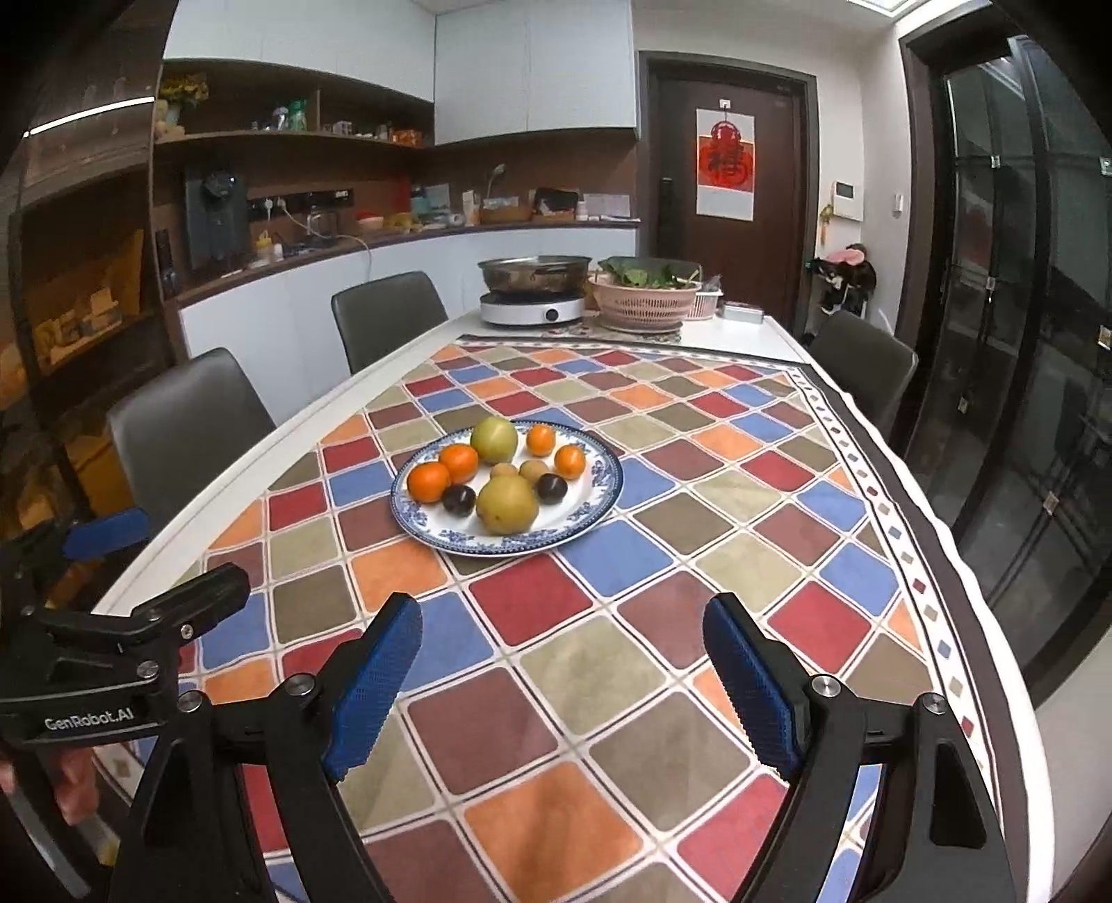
Would the large yellow-green fruit seen at (507,506) make it through a 4 inches-wide passage? (yes/no)
Answer:
yes
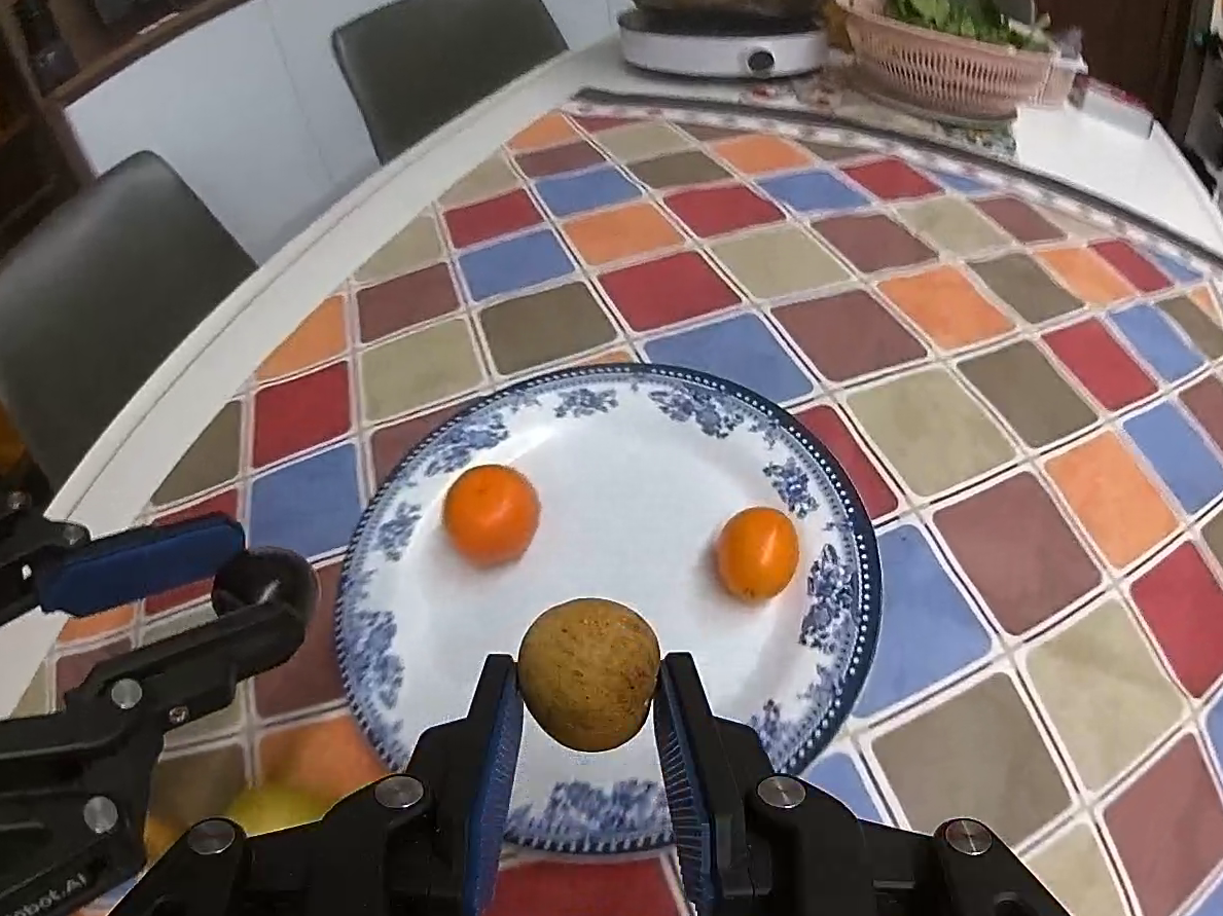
Would the small orange seen at (489,515) make it through a 3.3 inches-wide passage? (yes/no)
Answer:
yes
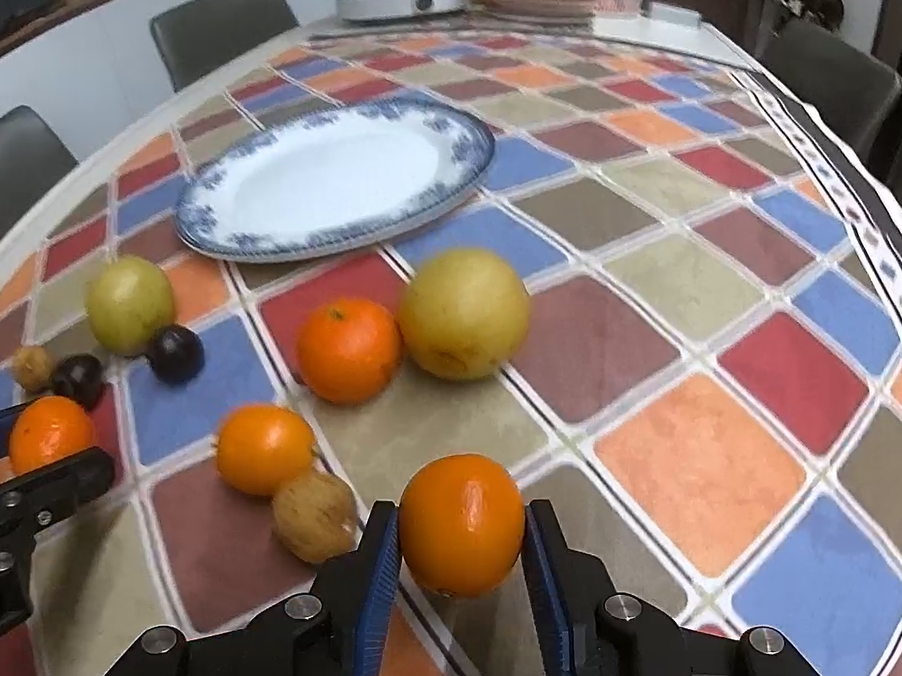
Would the orange seen at (460,508) make it through a 0.6 inches-wide passage? (yes/no)
Answer:
no
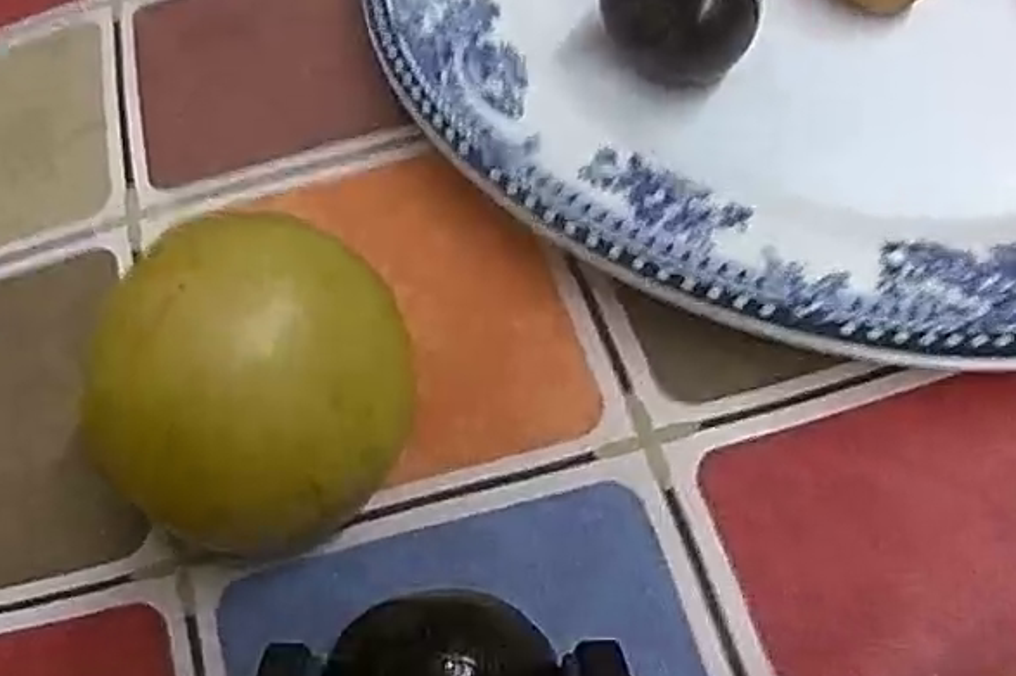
Would the big yellow-green fruit seen at (246,403) make it through a 4 inches-wide passage? (yes/no)
Answer:
yes
